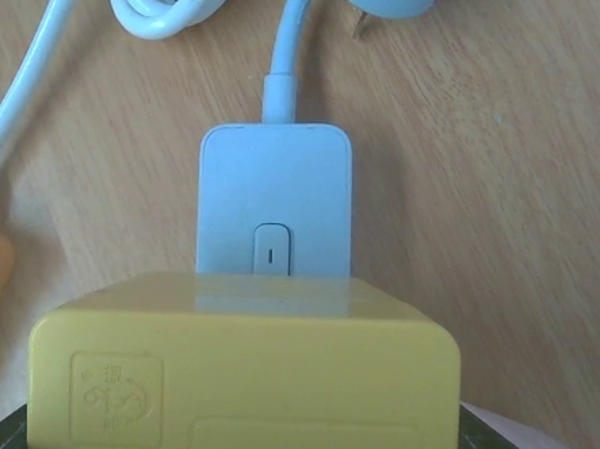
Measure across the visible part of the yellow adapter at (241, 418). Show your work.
True size ≈ 5.8 cm
Endpoints: (29, 418), (457, 418)
Size in pixels = 457 − 29 = 428 px
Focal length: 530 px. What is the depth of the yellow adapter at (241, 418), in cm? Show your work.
Depth = focal length × true size / size in pixels = 530 × 5.8 / 428 = 7.2 cm
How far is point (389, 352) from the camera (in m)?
0.071
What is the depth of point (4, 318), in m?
0.188
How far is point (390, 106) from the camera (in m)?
0.175
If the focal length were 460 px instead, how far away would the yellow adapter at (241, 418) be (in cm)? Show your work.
Depth = focal length × true size / size in pixels = 460 × 5.8 / 428 = 6.2 cm
